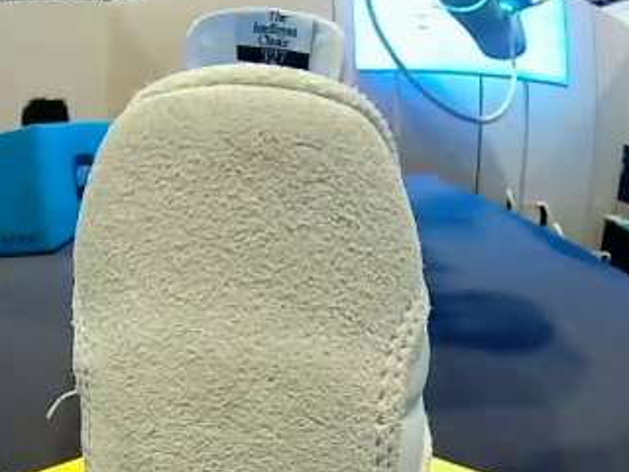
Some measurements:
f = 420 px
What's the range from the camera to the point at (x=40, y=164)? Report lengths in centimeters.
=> Maybe 35.9 centimeters.
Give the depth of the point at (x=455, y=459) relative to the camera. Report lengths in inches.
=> Around 5.5 inches.
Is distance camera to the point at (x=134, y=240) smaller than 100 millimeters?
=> yes
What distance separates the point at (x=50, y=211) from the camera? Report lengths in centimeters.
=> Roughly 37.8 centimeters.
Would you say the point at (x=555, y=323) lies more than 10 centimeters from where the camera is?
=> yes
